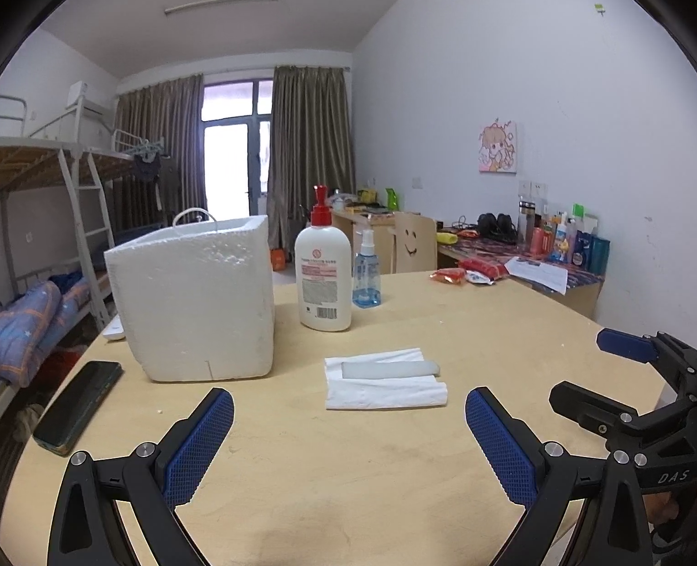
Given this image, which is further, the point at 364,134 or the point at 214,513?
the point at 364,134

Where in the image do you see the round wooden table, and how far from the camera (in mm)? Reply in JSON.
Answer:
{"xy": [392, 492], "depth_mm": 159}

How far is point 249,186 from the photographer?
11.354 feet

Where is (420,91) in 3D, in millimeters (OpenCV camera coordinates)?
(574, -1574, 1848)

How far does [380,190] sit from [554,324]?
2.709 m

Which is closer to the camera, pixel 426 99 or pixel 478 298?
pixel 478 298

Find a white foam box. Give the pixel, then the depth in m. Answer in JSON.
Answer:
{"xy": [195, 300], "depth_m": 0.245}

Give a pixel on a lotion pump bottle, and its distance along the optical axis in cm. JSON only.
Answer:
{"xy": [324, 277], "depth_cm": 36.5}

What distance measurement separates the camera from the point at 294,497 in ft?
0.505

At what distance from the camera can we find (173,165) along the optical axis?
276.2 centimetres

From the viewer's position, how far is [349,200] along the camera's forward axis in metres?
2.828

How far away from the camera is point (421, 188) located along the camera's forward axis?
2.104 meters

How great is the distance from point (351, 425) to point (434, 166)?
2.037 metres

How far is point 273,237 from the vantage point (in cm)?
356.5

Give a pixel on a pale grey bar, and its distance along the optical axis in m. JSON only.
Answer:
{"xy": [387, 369], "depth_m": 0.292}

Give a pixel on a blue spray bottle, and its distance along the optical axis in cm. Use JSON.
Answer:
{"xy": [366, 273], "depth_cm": 45.8}

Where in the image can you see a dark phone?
(77, 401)

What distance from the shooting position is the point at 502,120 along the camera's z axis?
1.176m

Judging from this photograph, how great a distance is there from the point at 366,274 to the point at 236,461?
340 millimetres

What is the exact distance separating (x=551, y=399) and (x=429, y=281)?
0.508 m

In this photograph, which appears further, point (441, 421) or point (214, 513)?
point (441, 421)

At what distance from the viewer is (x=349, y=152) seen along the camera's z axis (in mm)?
3483

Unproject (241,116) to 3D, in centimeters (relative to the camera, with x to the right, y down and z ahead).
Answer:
(-142.1, -227.7, 313.0)
